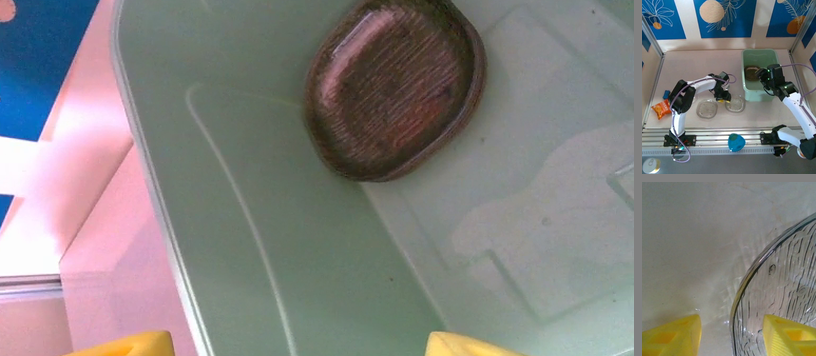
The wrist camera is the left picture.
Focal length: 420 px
The brownish plate at (397, 78) lies roughly 28.5 cm from the fingertips.
The mint-green plastic bin at (234, 269) lies roughly 13.4 cm from the fingertips.
